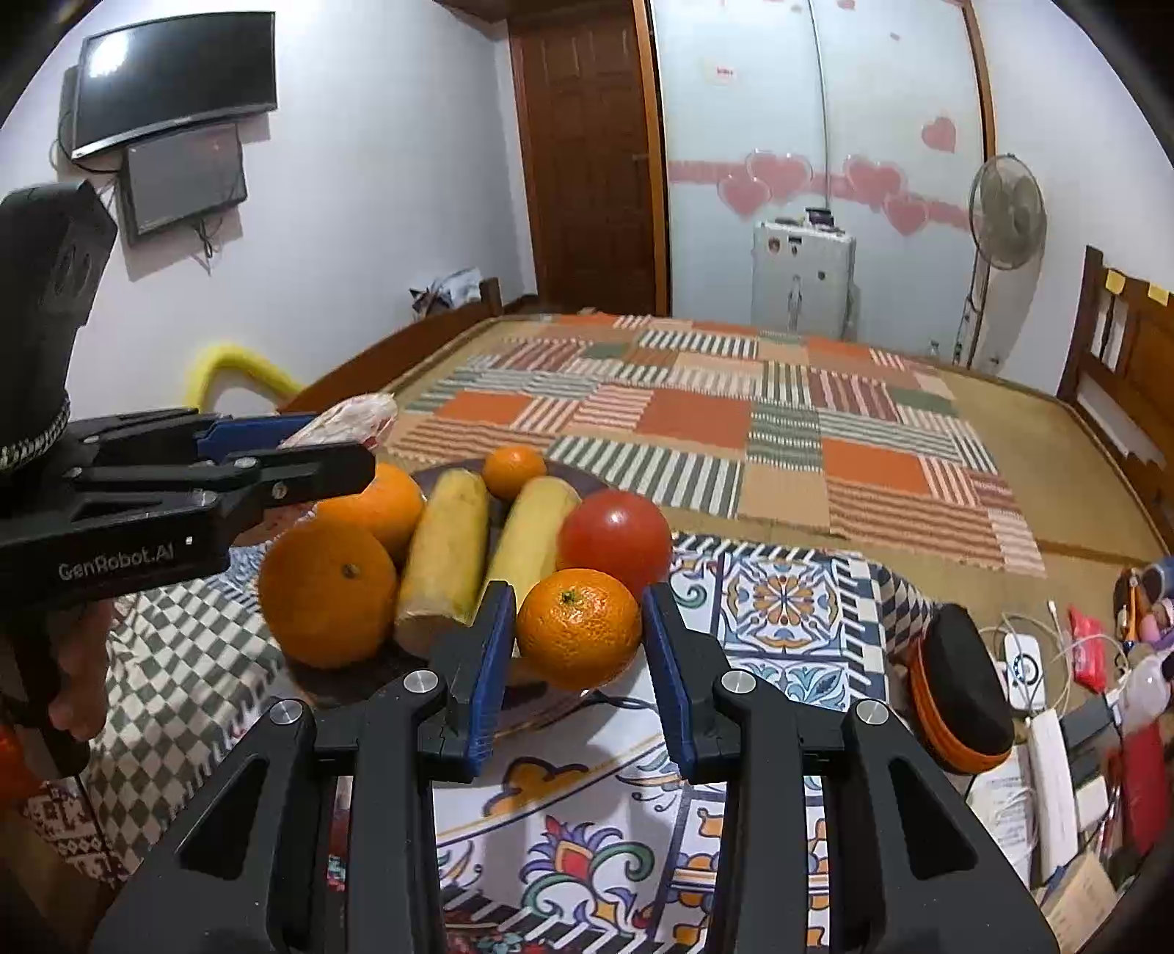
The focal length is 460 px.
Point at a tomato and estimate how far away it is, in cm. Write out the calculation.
Pixel: (615, 536)
Edge pixels: (565, 519), (671, 559)
Apparent size = √((671 − 565)² + (559 − 519)²) = 113 px
True size ≈ 4.5 cm
Distance = focal length × true size ÷ apparent size = 460 × 4.5 ÷ 113 = 18.3 cm
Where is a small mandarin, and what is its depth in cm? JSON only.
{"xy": [578, 627], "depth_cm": 10.6}
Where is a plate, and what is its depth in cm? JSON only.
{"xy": [345, 682], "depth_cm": 17.0}
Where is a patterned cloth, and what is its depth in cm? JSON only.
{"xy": [777, 601], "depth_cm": 20.6}
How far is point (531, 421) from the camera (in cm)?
77.5
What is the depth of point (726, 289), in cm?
179.4
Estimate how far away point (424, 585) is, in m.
0.176
